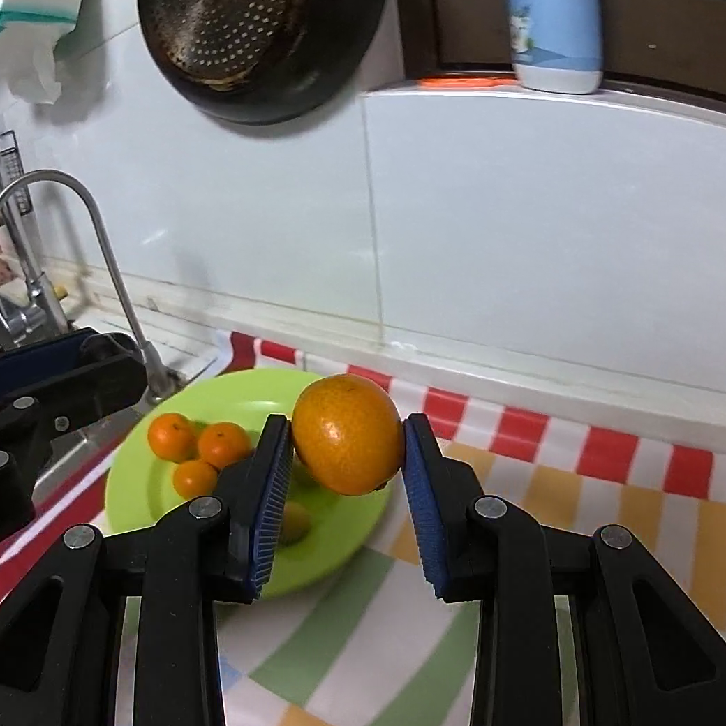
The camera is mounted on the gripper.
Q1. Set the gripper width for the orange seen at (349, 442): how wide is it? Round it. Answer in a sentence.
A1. To grasp the orange seen at (349, 442), the gripper must open about 3 centimetres.

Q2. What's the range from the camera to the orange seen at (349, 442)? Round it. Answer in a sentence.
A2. From the lens, the orange seen at (349, 442) is about 11 centimetres away.

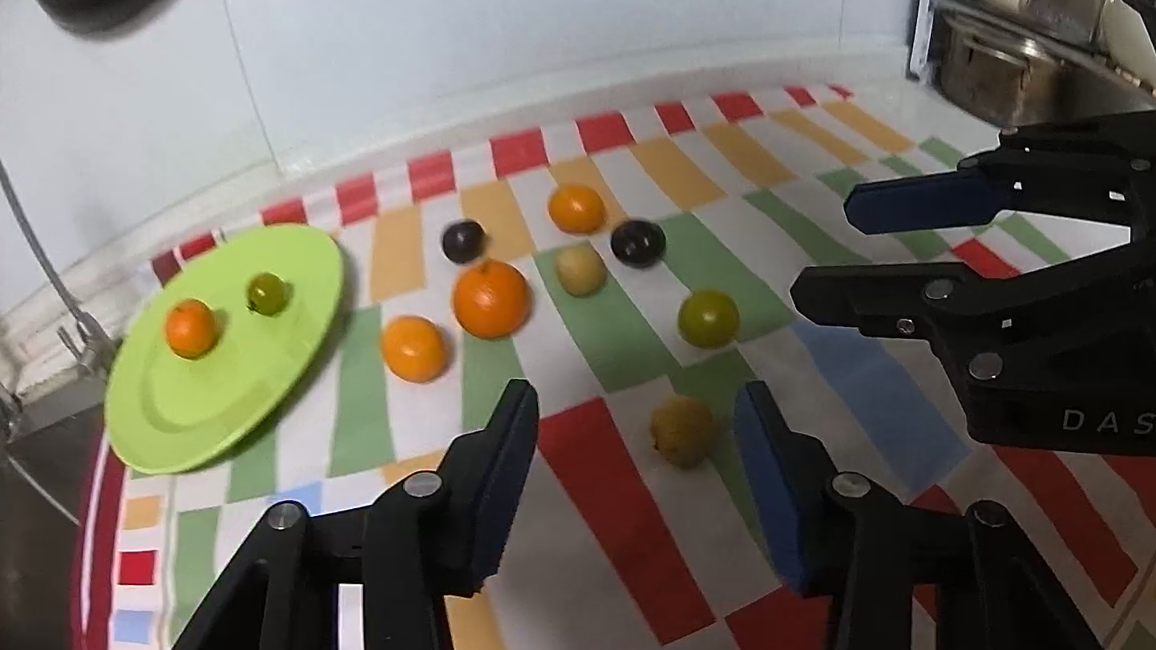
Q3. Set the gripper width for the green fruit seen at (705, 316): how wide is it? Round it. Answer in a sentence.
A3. To grasp the green fruit seen at (705, 316), the gripper must open about 3 centimetres.

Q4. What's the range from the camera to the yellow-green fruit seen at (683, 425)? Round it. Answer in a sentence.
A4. From the lens, the yellow-green fruit seen at (683, 425) is about 18 centimetres away.

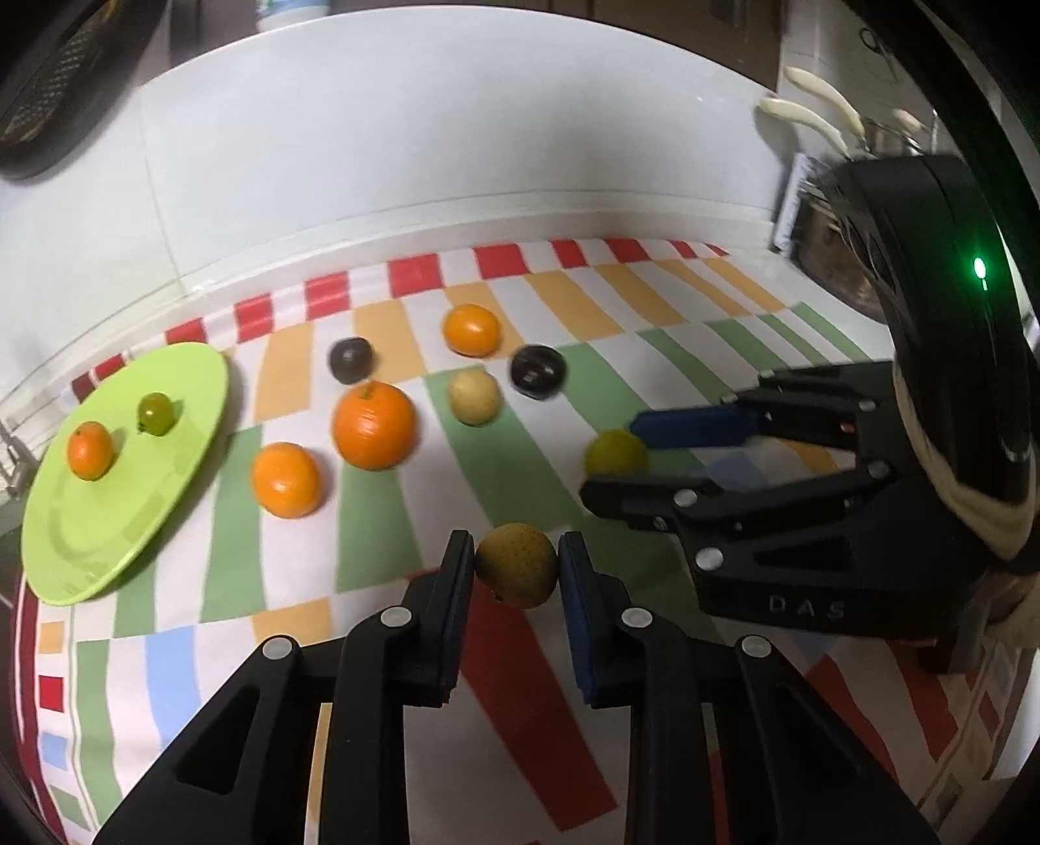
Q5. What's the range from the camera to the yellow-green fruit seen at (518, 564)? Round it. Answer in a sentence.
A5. From the lens, the yellow-green fruit seen at (518, 564) is about 11 centimetres away.

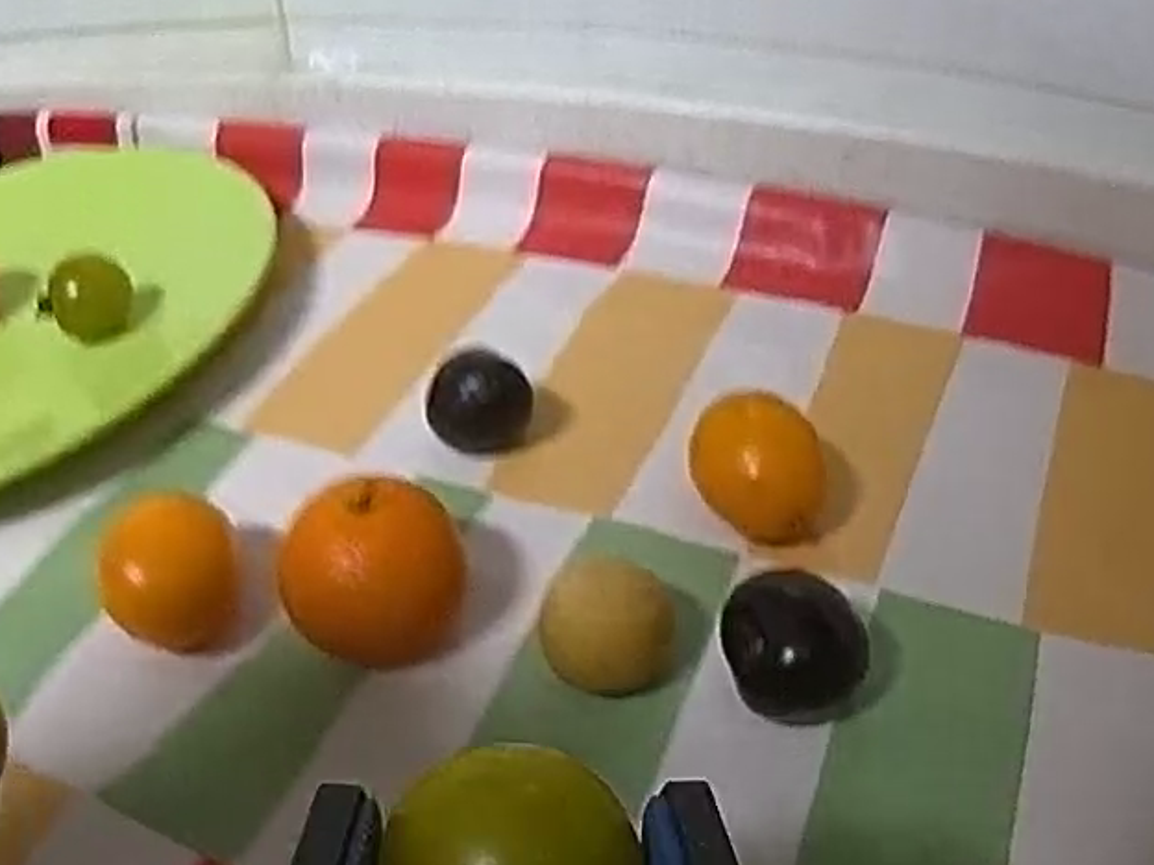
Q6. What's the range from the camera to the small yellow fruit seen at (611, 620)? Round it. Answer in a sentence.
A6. From the lens, the small yellow fruit seen at (611, 620) is about 22 centimetres away.

